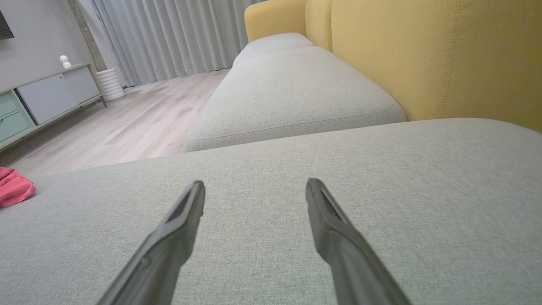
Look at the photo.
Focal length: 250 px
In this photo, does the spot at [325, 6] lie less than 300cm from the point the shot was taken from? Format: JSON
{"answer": true}

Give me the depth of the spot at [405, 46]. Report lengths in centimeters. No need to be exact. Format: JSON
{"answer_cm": 62}

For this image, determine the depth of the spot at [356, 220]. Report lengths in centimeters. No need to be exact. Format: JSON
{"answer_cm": 24}

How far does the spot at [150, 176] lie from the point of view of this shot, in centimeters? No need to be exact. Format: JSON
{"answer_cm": 38}

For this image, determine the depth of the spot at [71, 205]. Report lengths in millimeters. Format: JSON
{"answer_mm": 335}

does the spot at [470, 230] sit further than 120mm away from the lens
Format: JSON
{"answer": true}

